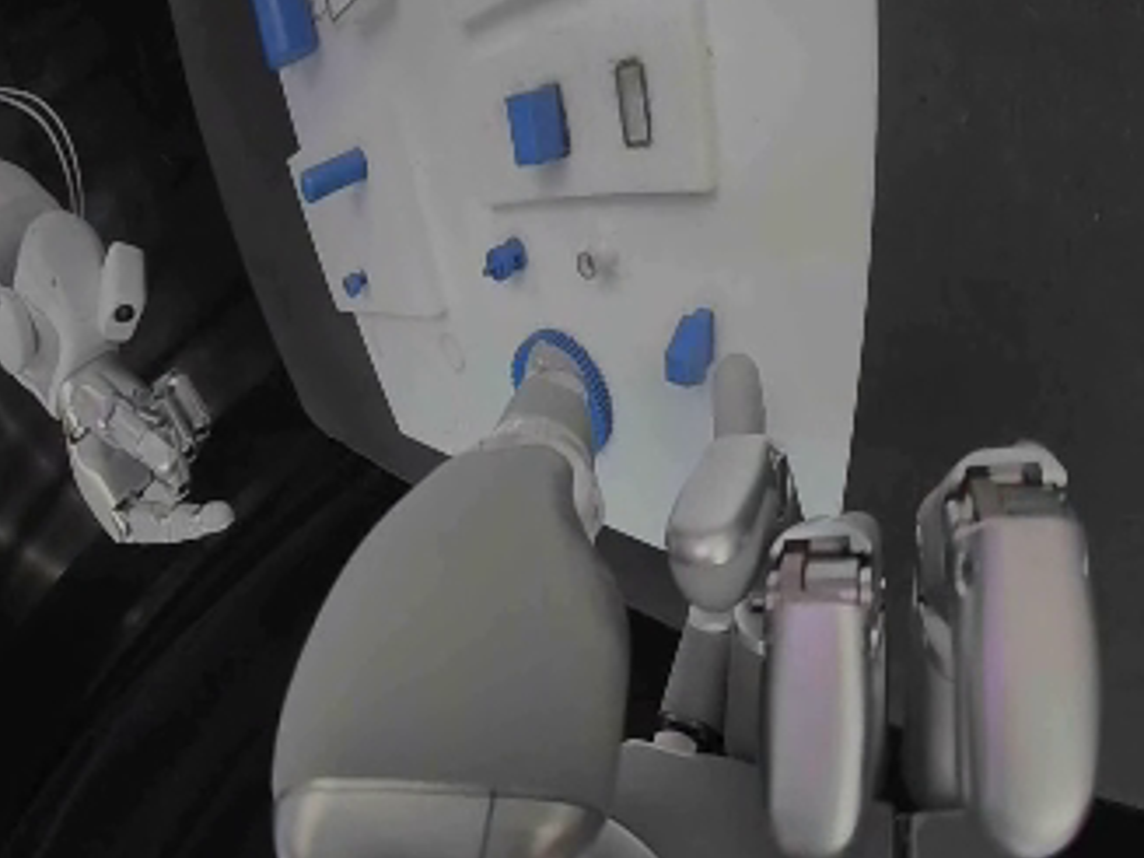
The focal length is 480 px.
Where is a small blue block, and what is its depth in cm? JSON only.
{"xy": [537, 120], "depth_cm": 14.7}
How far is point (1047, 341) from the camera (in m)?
0.12
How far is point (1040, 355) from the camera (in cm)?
11.9
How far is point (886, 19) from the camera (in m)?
0.10
